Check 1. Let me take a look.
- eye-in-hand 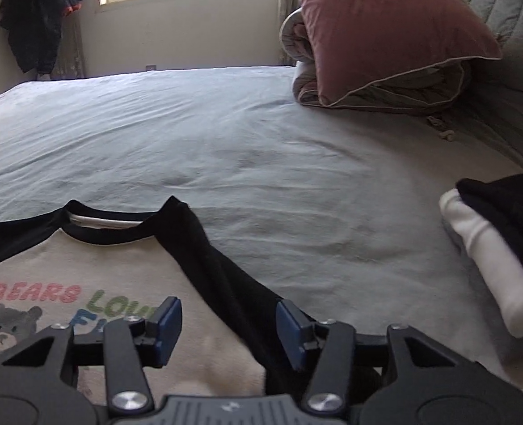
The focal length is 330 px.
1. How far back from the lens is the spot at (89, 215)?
14.8 in
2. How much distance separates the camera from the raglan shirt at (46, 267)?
11.6 in
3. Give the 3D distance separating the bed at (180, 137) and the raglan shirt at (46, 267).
14.9 in
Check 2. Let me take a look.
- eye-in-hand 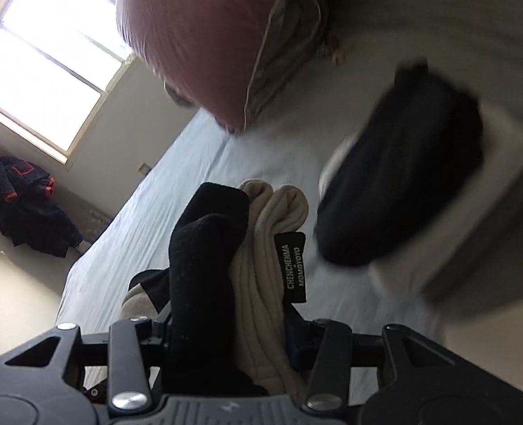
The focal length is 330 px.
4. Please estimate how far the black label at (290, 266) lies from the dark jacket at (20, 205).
107.0 in
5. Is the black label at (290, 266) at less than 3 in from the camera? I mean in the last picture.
no
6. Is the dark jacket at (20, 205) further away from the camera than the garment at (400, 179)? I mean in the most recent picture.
yes
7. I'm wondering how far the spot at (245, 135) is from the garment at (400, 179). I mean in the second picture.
25.7 in
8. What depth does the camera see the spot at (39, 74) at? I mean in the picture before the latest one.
75.4 in
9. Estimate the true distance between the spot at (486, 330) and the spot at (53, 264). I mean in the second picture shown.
115.9 in
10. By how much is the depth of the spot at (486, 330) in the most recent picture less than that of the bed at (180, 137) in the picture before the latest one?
15.9 in
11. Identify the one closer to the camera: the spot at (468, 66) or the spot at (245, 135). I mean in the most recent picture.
the spot at (468, 66)
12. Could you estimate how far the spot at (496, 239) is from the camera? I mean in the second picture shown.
9.3 in
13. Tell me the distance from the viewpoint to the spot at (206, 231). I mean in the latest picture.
4.4 in
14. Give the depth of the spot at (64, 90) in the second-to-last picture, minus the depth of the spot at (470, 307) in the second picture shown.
37.2 in
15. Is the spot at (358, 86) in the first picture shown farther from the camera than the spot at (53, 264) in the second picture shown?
no
